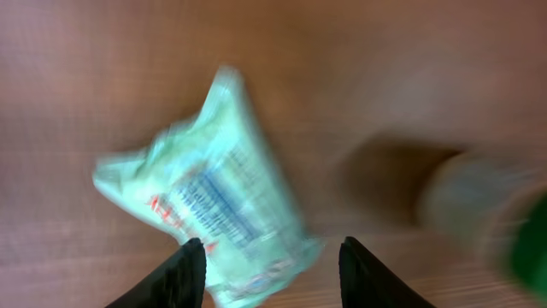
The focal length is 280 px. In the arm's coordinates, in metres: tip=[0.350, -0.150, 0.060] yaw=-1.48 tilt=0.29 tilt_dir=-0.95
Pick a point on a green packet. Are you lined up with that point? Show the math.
Green packet: pixel (200, 185)
Where the gripper would land: (240, 173)
Gap right in the image: about -0.024 m
Gap up in the image: about 0.004 m
Image right, in the arm's axes = (cos(yaw), sin(yaw)) = (cos(-1.48), sin(-1.48)) = (0.091, -0.996)
Image up, in the arm's axes = (-sin(yaw), cos(yaw)) = (0.996, 0.091)
Move = gap right * image right + gap up * image up = -0.024 * (0.091, -0.996) + 0.004 * (0.996, 0.091) = (0.002, 0.024) m
New position = tip + move = (0.350, -0.150) + (0.002, 0.024) = (0.352, -0.126) m
Length of the move = sqrt(0.002^2 + 0.024^2) = 0.024 m
Lined up (within 0.02 m)? 0.024 >= 0.02, so no
